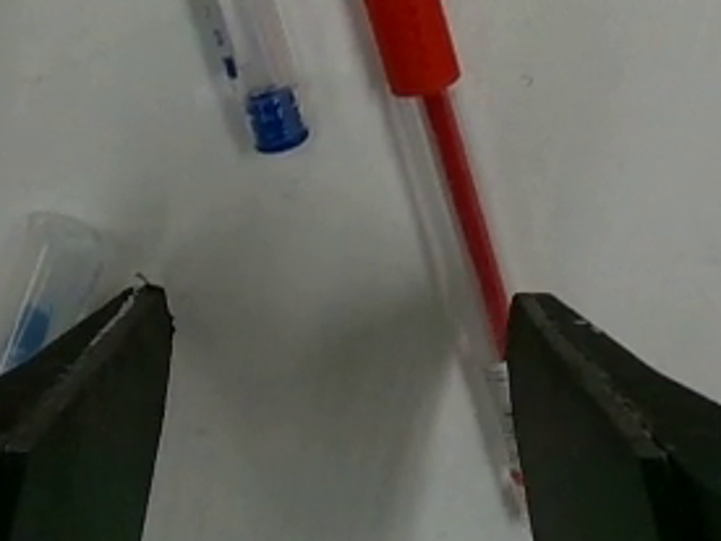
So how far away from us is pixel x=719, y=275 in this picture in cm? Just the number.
17.7
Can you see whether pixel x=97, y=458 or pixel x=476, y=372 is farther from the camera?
pixel x=476, y=372
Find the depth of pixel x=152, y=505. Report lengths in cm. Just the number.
16.9
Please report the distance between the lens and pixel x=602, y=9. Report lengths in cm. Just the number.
15.3
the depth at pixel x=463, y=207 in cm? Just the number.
15.7
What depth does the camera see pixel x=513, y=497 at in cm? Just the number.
18.5
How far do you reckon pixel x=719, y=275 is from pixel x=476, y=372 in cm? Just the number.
4.5
